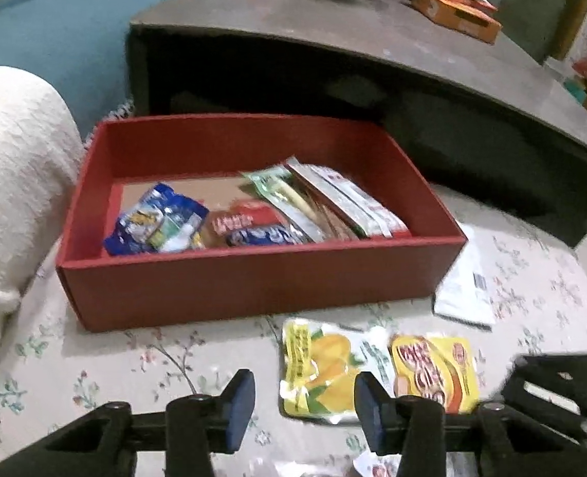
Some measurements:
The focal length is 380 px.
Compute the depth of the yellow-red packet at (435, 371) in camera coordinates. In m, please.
Roughly 0.255 metres.
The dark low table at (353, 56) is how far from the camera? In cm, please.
Approximately 33.4 centimetres.
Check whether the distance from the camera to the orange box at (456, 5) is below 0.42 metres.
no
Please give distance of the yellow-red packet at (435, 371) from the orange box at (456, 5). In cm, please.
Approximately 63.9 centimetres.
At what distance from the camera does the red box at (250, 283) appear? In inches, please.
That's 9.7 inches.
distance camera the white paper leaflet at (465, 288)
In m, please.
Roughly 0.325 metres from the viewpoint.
